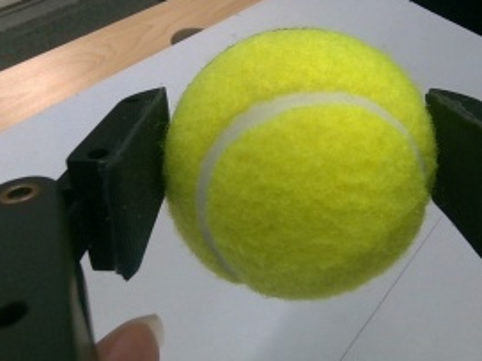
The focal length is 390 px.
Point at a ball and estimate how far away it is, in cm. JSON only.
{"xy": [298, 161], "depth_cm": 7.9}
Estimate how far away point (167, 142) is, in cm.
9.9
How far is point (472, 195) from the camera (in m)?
0.089
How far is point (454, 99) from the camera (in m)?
0.100
